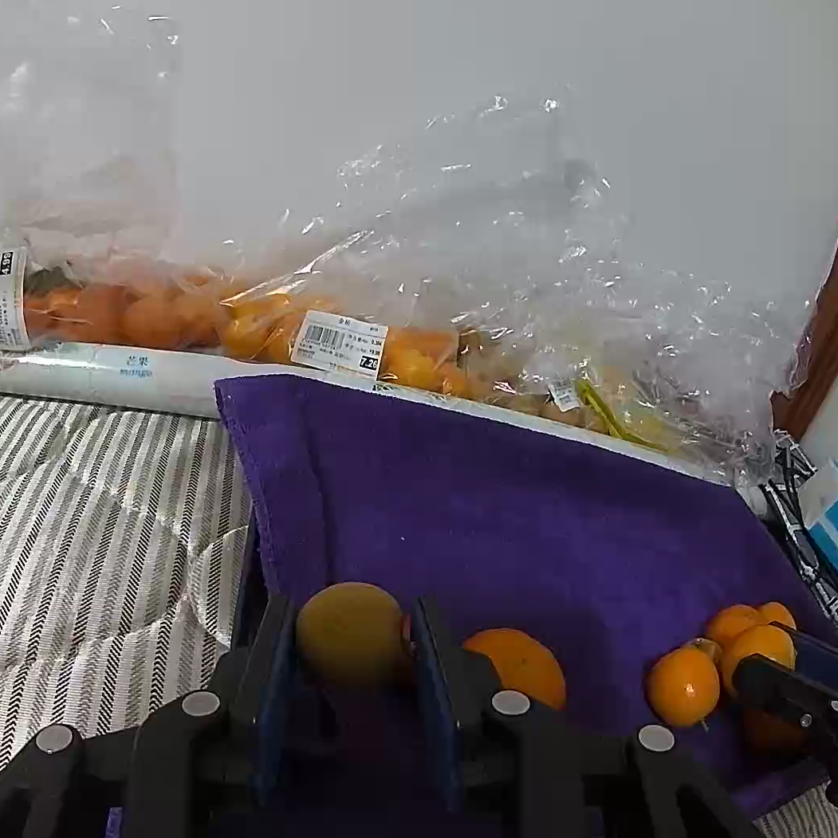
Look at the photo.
The yellow-green fruit at pixel <350, 624> width?
2.4 cm
I'm trying to figure out if the purple towel at pixel <602, 552> or the orange at pixel <527, 668> is closer to the camera. Which?
the orange
